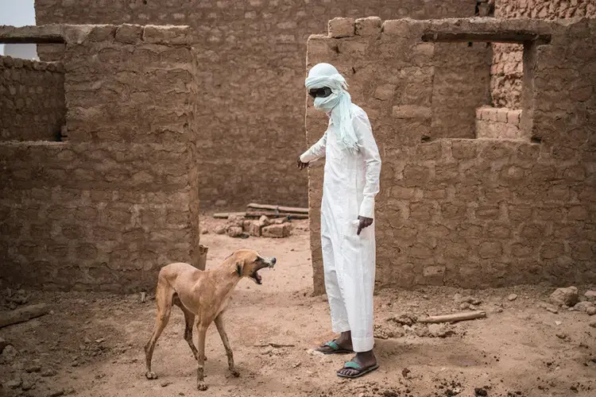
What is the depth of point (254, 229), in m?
9.062
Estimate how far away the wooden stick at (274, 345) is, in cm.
482.8
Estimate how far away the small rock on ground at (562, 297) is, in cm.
536.7
